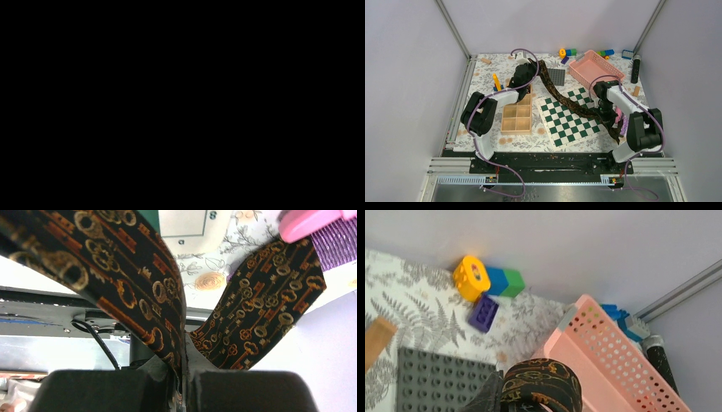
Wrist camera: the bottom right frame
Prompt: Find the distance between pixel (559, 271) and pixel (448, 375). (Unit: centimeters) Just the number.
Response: 30

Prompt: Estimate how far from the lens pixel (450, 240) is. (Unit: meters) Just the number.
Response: 0.42

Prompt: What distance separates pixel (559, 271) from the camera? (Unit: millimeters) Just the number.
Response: 559

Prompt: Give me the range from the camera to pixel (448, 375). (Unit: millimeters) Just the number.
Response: 337

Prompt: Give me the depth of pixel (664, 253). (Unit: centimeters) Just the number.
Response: 61

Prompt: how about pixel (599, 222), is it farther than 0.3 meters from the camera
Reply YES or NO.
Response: YES

